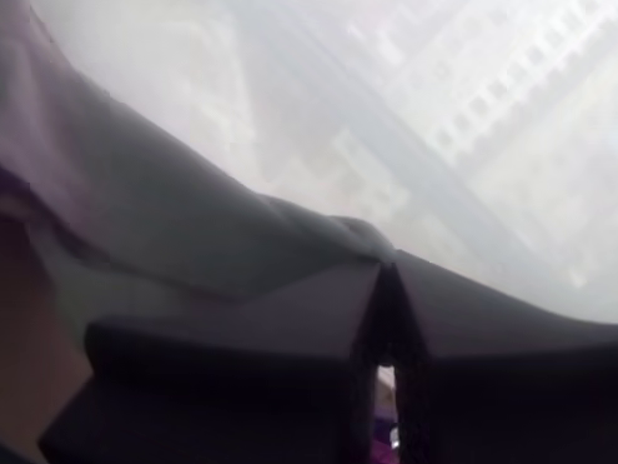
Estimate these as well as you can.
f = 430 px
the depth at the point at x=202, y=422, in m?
I'd estimate 0.042 meters.
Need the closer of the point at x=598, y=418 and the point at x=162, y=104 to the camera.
The point at x=598, y=418 is closer to the camera.
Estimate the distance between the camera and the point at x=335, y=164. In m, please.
Approximately 0.718 meters.
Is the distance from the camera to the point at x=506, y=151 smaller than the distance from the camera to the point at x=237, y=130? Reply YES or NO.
YES
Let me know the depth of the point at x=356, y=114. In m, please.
I'd say 0.663 meters.
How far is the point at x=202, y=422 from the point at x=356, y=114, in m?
About 0.660 meters, straight-line.
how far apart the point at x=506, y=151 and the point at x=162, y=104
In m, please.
Best guess: 0.642 meters.
